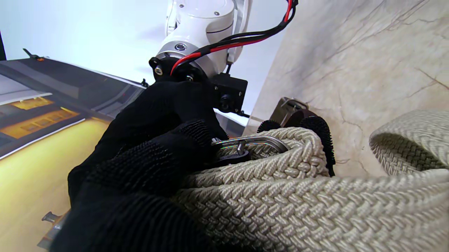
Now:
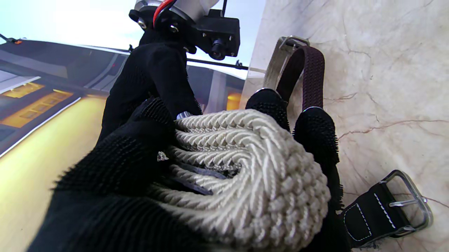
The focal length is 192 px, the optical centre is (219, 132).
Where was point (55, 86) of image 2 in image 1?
[63, 105]
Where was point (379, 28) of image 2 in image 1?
[369, 107]
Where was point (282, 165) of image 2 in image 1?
moved
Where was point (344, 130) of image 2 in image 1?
hidden
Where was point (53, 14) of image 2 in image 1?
[80, 42]
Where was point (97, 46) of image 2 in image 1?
[112, 75]
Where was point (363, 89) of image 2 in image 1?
[355, 157]
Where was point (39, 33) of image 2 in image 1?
[63, 55]
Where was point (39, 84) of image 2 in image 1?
[48, 100]
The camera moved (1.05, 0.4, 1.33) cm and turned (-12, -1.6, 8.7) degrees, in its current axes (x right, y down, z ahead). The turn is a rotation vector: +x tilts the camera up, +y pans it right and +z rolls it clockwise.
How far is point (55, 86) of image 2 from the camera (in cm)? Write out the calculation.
Match in image 1: (63, 105)
Lens distortion: small
Corrected for the turn = (63, 105) rotated by (12, 1.6, -8.7) degrees = (60, 88)
Disparity in x = 60 - 55 = 5 px, too small to triangulate
Depth by eye ≈ 72.0 cm
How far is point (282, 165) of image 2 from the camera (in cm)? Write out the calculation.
Match in image 1: it moved, so can't triangulate
Depth by eye ≈ 6.5 cm
